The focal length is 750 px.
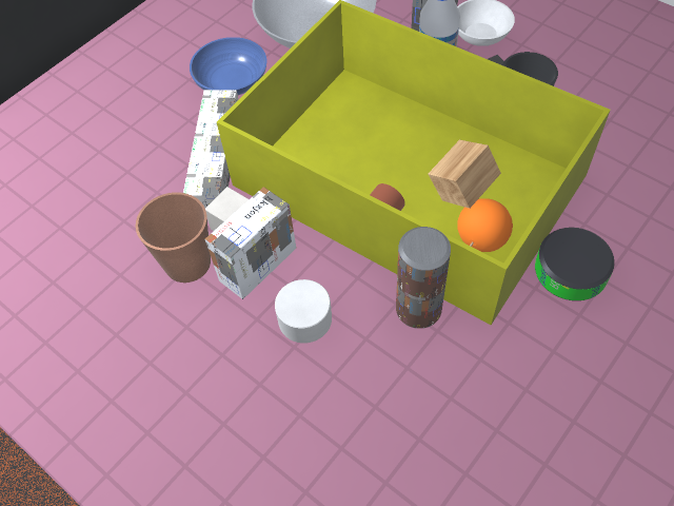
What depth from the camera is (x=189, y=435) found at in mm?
798

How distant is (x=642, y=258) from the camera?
894mm

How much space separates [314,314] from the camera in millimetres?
829

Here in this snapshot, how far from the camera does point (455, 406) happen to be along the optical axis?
2.636 feet

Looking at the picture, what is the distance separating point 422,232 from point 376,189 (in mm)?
167

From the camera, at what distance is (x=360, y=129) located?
1.025m

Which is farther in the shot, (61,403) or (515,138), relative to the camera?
(515,138)

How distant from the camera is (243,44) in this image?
1096 mm

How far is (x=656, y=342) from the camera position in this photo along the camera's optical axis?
2.737 ft

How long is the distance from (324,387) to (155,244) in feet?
0.870

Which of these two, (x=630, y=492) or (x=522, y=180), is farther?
(x=522, y=180)

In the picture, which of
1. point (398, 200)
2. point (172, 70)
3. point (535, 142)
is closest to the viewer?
point (398, 200)

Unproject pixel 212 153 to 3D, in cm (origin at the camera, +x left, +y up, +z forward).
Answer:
(16.1, 12.8, 96.4)

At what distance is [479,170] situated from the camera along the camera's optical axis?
0.864 metres

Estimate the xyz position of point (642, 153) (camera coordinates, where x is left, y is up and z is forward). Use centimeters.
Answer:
(-40.2, 13.1, 98.3)

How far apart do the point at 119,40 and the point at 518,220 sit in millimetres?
668

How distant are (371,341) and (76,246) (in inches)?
15.49

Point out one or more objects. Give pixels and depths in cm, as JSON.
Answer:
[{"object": "box", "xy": [252, 242], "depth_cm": 83.1}, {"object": "cylinder", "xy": [303, 311], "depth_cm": 83.2}, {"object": "can", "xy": [574, 264], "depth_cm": 85.4}, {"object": "bowl", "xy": [484, 21], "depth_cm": 112.9}]
